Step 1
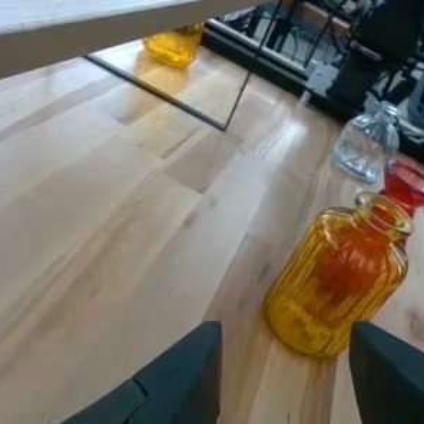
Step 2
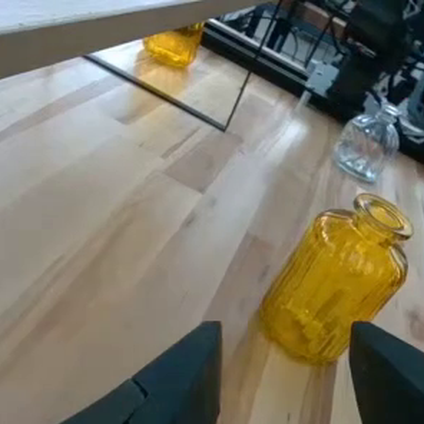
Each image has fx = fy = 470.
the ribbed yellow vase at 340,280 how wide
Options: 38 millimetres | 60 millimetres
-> 60 millimetres
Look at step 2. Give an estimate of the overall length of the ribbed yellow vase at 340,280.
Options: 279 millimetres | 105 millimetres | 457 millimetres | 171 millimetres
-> 105 millimetres
